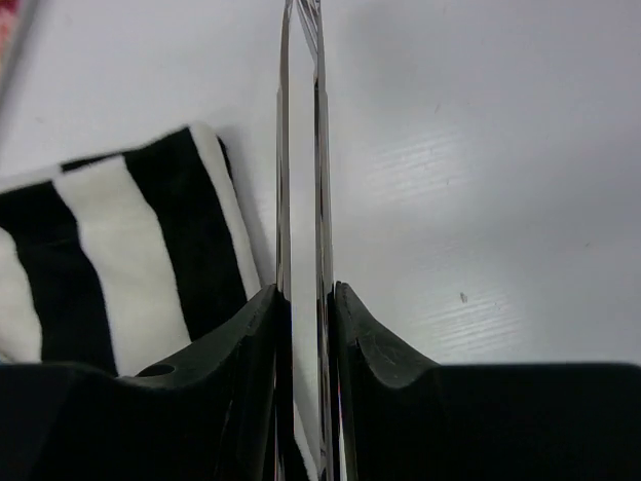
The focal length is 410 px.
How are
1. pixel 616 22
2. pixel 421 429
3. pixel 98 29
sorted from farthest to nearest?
pixel 98 29
pixel 616 22
pixel 421 429

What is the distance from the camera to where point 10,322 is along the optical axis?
12.28 inches

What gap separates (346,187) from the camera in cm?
27.9

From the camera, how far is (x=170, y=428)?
0.164ft

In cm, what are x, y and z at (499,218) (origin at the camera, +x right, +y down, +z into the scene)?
(11.9, -1.5, 26.8)

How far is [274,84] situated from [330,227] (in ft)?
0.350

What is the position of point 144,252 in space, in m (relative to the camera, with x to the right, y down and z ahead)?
(-0.128, 0.009, 0.294)

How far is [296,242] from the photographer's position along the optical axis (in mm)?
285

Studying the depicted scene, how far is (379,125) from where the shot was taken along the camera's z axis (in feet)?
0.902

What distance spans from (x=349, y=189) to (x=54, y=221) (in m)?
0.219

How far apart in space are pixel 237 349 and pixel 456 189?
0.221 m

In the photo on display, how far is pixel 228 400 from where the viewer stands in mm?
71

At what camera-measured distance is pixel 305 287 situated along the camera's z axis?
0.284 metres

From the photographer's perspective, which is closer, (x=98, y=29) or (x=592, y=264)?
(x=592, y=264)

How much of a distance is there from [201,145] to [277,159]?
0.052 metres

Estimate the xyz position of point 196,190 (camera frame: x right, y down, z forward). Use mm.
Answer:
(-84, -34, 276)

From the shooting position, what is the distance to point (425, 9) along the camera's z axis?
26.8 centimetres

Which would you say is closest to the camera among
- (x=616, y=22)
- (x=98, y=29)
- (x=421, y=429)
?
(x=421, y=429)

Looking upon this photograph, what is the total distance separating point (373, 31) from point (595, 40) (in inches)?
5.55

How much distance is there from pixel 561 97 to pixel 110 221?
32.1 cm

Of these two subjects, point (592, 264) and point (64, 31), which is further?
point (64, 31)

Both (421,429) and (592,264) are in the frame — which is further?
(592,264)

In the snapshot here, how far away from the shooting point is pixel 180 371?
73 mm
